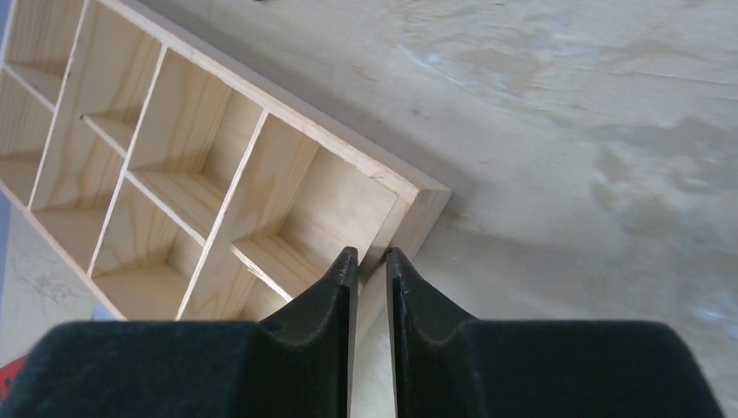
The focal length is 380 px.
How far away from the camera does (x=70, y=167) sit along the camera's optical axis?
0.245 m

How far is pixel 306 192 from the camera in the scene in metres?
0.215

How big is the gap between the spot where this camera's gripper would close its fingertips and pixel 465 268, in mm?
56

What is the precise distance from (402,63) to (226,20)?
0.125 meters

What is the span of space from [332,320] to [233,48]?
0.216 metres

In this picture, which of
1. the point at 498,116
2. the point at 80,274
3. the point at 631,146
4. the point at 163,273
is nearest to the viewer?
the point at 631,146

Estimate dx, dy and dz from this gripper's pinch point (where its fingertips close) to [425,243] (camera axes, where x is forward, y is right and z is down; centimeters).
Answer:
(4.0, 2.6, -0.1)

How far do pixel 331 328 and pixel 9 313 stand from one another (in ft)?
1.507

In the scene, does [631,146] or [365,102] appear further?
[365,102]

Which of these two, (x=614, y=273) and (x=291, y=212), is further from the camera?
(x=291, y=212)

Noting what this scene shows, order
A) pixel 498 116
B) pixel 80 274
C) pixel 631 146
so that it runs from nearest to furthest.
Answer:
pixel 631 146, pixel 498 116, pixel 80 274

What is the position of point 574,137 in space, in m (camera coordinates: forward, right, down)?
(0.160, 0.085, -0.033)

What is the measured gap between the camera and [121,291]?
222mm

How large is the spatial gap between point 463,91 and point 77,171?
0.252 m

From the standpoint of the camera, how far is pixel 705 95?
14.2 centimetres

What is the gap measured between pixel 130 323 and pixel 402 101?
0.572ft

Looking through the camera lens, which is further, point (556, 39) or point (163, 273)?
point (163, 273)

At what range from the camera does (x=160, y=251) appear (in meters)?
0.249

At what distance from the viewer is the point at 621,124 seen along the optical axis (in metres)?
0.153

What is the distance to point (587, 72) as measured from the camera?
0.515 feet

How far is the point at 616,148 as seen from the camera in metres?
0.154

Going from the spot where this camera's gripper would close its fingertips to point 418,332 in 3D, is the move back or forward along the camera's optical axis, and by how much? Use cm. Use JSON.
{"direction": "back", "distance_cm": 8.1}

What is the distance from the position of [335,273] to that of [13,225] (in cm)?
40.8

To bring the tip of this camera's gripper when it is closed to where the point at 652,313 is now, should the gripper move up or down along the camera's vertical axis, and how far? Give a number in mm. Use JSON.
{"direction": "down", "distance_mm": 25}

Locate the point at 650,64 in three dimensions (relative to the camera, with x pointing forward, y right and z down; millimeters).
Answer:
(148, 109, -60)

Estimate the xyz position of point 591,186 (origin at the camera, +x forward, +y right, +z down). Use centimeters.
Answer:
(15.9, 9.1, -1.2)

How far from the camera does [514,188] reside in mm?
171
